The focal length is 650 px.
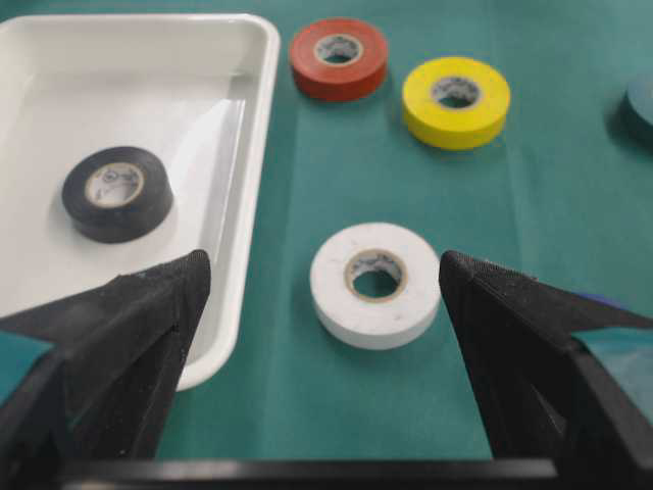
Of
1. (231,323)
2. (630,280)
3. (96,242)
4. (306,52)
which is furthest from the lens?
(306,52)

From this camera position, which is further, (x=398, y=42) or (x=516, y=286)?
(x=398, y=42)

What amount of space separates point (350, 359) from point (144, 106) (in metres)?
0.255

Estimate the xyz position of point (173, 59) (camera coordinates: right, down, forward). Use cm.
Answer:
(-11.0, -13.8, 49.6)

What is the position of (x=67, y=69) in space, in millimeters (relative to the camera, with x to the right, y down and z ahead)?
(-196, -134, 508)

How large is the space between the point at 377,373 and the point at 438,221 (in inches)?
4.41

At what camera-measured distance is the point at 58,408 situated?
0.090m

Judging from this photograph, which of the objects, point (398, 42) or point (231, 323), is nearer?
point (231, 323)

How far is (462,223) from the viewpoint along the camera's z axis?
415 mm

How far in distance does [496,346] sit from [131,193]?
348 millimetres

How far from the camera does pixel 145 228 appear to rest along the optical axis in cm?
41.4

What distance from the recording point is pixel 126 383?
0.134 metres

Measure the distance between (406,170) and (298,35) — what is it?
5.73 inches

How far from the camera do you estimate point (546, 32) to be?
1.692 feet

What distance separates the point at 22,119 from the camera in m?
0.484

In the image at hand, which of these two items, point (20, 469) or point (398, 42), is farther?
point (398, 42)

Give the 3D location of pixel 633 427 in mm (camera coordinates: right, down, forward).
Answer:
(43, 26, 89)

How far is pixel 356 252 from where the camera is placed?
0.384 meters

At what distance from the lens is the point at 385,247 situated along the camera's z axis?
0.385 meters

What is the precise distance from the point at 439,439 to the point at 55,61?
397mm

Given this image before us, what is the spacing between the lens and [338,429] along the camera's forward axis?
0.344 meters

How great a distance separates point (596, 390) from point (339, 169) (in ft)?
1.194

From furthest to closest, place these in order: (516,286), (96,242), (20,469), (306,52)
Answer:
(306,52), (96,242), (516,286), (20,469)
